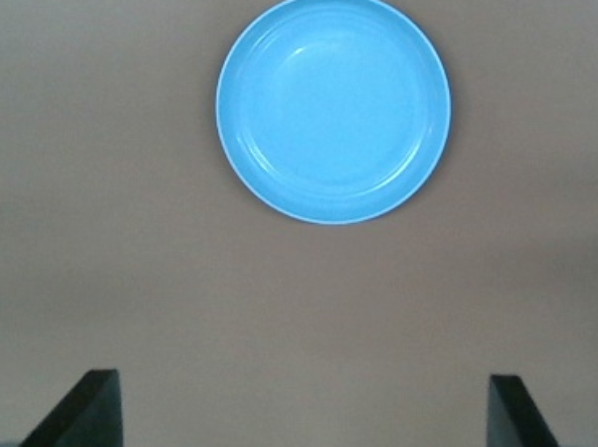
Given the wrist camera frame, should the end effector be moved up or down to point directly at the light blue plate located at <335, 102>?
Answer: up
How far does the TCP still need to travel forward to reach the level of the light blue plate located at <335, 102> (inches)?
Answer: 15.5 inches
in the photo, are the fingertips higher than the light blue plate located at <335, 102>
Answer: no
